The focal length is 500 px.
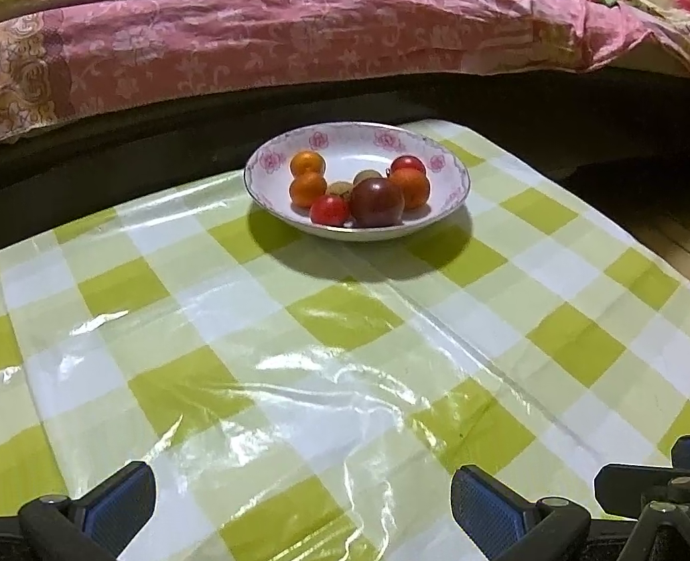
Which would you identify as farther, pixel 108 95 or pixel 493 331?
pixel 108 95

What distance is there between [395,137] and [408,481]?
327mm

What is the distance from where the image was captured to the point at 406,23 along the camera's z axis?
476 mm

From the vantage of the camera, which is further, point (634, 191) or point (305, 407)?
point (634, 191)

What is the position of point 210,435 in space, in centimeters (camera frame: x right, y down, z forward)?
(-6.8, 7.8, 23.9)

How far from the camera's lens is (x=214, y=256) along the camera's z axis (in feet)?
1.17

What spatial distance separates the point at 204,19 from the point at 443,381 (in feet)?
1.20

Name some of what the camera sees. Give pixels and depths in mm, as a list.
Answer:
- flowered bowl (454, 177): 404 mm
- table (233, 358): 282 mm

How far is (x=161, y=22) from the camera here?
380 millimetres

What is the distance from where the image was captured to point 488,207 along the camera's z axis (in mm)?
420

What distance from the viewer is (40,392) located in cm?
24.9

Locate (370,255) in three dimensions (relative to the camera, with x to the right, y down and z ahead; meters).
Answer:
(0.019, -0.018, 0.363)

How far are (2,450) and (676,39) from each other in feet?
3.65

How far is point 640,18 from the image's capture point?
66.1 cm

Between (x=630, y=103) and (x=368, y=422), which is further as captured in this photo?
(x=630, y=103)

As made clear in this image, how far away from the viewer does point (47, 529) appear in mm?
70

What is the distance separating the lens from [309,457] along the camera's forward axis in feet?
0.76

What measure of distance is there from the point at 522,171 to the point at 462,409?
11.76 inches
